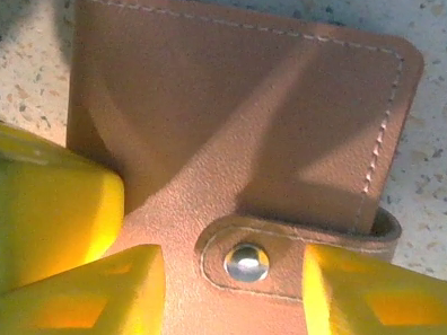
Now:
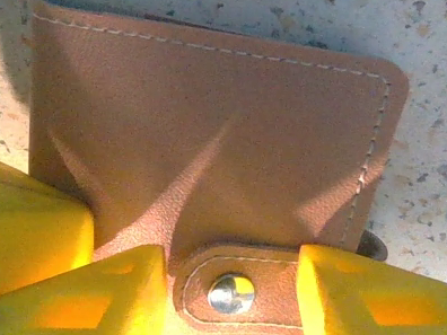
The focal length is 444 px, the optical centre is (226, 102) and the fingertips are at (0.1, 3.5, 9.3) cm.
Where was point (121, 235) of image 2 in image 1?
[149, 201]
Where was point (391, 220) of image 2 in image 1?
[407, 195]
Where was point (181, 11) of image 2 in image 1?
out of view
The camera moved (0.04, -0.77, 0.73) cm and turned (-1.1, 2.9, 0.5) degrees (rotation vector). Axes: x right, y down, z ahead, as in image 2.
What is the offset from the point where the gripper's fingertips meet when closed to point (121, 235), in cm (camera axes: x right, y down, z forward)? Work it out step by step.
Match in image 1: (149, 201)
Lens distortion: small
Corrected for the turn = (149, 201) rotated by (1.1, -2.9, -0.5) degrees = (127, 194)
Shift in y = 194 - 235 = -41 px
Pixels from centre = 194 - 102 = 92 px
Depth = (focal length * move down - pixels from centre * move ahead) / shift = (444 * (-0.77) - 92 * 0.73) / (-41) = (-341.88 - 67.16) / (-41) = -409.04 / (-41) = 10.0 cm
Right of the camera = (x - centre x) * depth / focal length = (121 - 226) * 10.0 / 444 = -2.4 cm
Down from the camera = (y - centre y) * depth / focal length = (235 - 102) * 10.0 / 444 = 3.0 cm
Offset = (right, down, depth) - fingertips = (-2.4, 3.0, 10.0) - (0.1, 3.5, 9.3) = (-2.5, -0.5, 0.7) cm
Between the fingers? maybe
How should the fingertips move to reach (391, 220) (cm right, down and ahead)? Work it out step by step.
Match in image 1: (407, 195)
Lens distortion: small
Corrected for the turn = (407, 195) rotated by (1.1, -2.9, -0.5) degrees = (381, 183)
Shift in y = 183 - 220 = -37 px
Pixels from centre = 183 - 102 = 81 px
Depth = (focal length * move down - pixels from centre * move ahead) / shift = (444 * (-0.77) - 81 * 0.73) / (-37) = (-341.88 - 59.13) / (-37) = -401.01 / (-37) = 10.8 cm
Right of the camera = (x - centre x) * depth / focal length = (391 - 226) * 10.8 / 444 = 4.0 cm
Down from the camera = (y - centre y) * depth / focal length = (220 - 102) * 10.8 / 444 = 2.9 cm
Offset = (right, down, depth) - fingertips = (4.0, 2.9, 10.8) - (0.1, 3.5, 9.3) = (3.9, -0.6, 1.5) cm
Between the fingers? no
